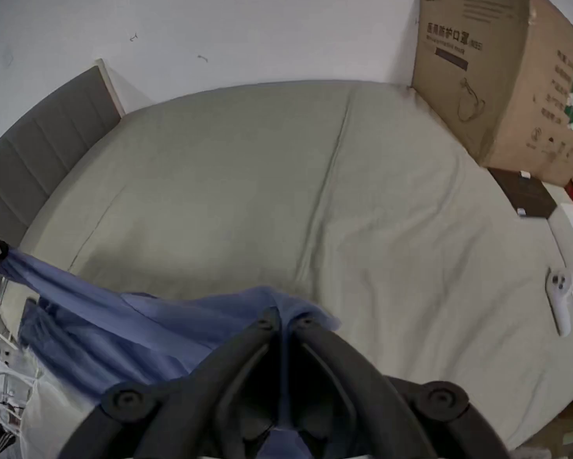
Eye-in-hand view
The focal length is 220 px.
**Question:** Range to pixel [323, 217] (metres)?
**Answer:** That's 0.350 metres.

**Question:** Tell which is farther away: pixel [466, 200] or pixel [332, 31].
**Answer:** That would be pixel [332, 31].

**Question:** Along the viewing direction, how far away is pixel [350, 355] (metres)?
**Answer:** 0.068 metres from the camera.

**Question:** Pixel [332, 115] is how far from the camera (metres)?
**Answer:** The depth is 0.561 metres.

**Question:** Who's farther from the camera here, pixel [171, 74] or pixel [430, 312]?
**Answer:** Pixel [171, 74] is further away.

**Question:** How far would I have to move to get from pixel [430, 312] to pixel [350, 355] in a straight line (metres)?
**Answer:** They're about 0.249 metres apart.

